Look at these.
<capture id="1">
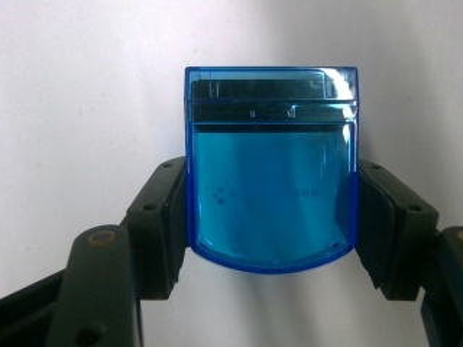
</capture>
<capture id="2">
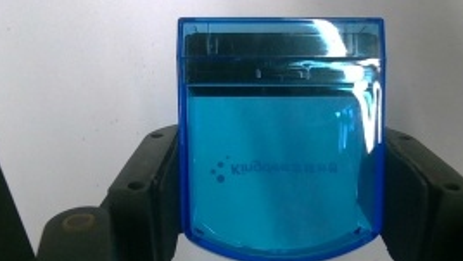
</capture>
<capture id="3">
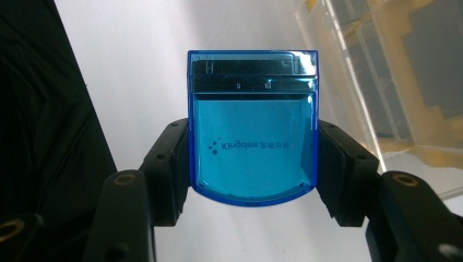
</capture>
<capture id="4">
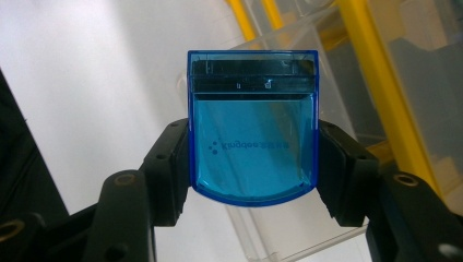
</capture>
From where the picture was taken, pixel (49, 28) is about 0.30 meters away.
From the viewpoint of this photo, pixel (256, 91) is 0.09 meters away.
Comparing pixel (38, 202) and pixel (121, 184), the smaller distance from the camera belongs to pixel (121, 184).
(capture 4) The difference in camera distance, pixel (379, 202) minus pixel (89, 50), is -0.24 meters.
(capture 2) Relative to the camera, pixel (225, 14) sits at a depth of 0.17 meters.
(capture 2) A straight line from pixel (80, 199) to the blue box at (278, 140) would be 0.13 meters long.
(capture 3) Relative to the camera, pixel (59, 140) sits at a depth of 0.37 meters.
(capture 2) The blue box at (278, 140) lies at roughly 0.09 meters from the camera.
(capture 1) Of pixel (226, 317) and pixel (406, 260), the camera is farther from pixel (226, 317).
